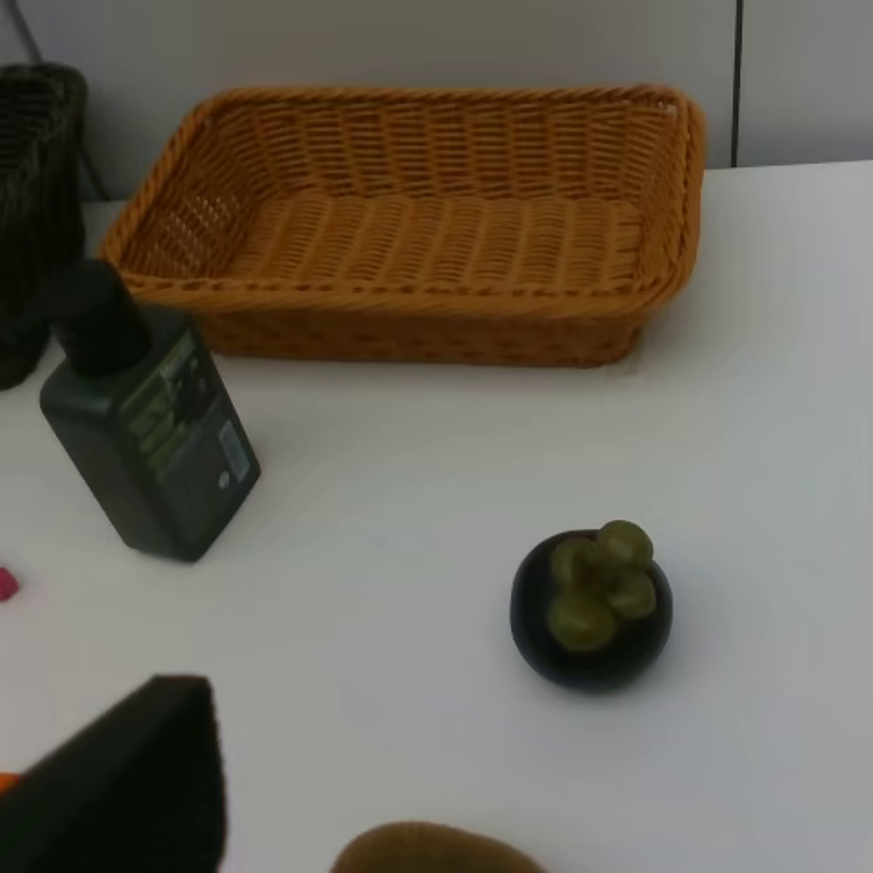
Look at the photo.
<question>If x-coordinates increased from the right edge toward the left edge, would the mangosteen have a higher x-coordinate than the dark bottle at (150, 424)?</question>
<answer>no</answer>
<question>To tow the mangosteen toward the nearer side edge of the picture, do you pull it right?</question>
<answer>yes</answer>
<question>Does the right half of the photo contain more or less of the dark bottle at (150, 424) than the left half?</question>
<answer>less</answer>
